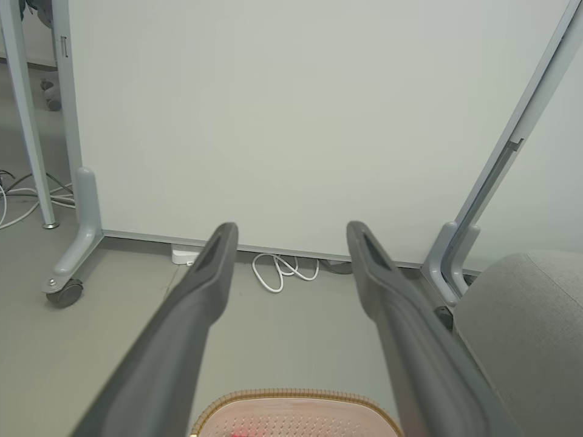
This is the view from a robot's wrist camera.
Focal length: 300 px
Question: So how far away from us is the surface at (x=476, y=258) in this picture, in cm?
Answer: 91.6 centimetres

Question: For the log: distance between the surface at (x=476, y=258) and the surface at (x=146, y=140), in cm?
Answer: 99.5 centimetres

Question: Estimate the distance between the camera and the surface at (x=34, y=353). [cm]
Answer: 55.2 centimetres

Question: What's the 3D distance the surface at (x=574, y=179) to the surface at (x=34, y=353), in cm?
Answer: 134.3 centimetres

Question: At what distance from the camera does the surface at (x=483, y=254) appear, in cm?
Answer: 90.9 centimetres

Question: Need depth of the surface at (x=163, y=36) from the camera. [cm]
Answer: 54.3 centimetres

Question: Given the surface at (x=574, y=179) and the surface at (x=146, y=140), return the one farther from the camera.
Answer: the surface at (x=574, y=179)

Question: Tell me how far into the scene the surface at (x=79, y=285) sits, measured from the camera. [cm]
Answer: 65.5 centimetres

